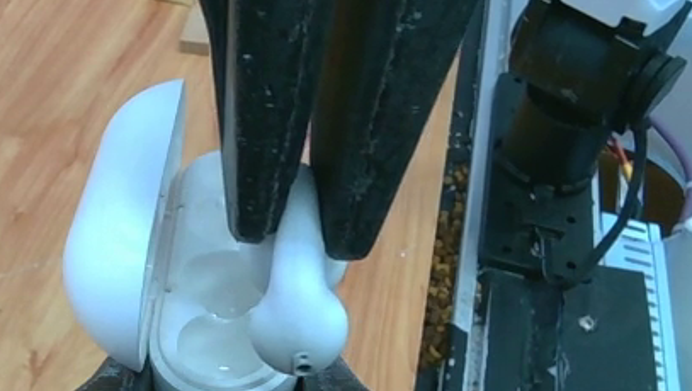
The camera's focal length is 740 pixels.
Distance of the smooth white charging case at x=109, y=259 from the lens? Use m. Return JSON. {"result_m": 0.100}
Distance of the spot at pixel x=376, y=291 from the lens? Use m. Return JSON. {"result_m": 0.451}
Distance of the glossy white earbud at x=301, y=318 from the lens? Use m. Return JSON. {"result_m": 0.093}
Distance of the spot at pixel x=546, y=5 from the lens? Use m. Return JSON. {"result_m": 0.439}
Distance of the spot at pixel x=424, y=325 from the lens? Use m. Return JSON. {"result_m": 0.449}
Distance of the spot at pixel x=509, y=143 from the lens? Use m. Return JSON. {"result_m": 0.526}
